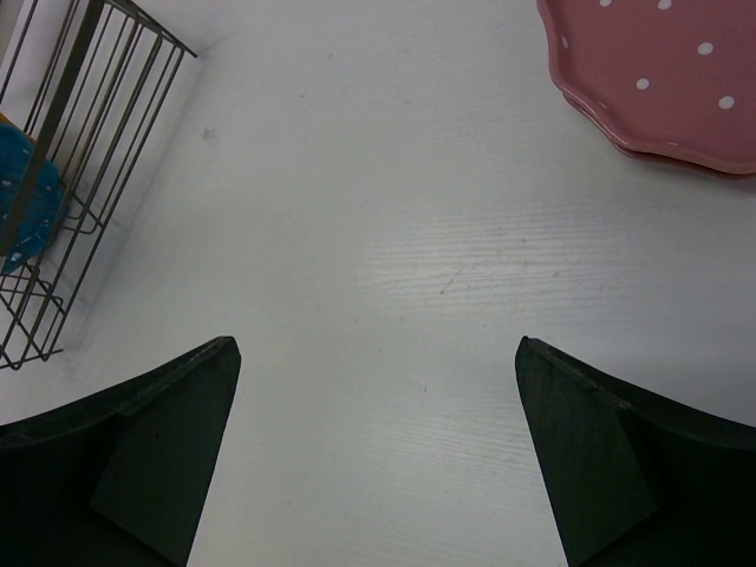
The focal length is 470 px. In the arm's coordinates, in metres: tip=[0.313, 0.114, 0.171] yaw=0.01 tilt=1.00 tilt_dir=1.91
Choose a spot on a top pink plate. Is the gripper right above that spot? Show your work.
Top pink plate: at (663, 70)
Spot straight below the gripper: (498, 329)
Error right in the picture ≈ 0.095 m
Error up in the picture ≈ 0.136 m
Picture right, in the arm's axes = (cos(yaw), sin(yaw)) = (cos(0.01), sin(0.01)) = (1.000, 0.010)
Picture up, in the arm's axes = (-sin(yaw), cos(yaw)) = (-0.010, 1.000)
Move = error right · picture right + error up · picture up = 0.095 · (1.000, 0.010) + 0.136 · (-0.010, 1.000) = (0.094, 0.137) m
Target = tip + move = (0.313, 0.114) + (0.094, 0.137) = (0.407, 0.251) m
Distance to move = √(0.094² + 0.137²) = 0.166 m
Lined up (within 0.02 m)? 0.166 ≥ 0.02, so no
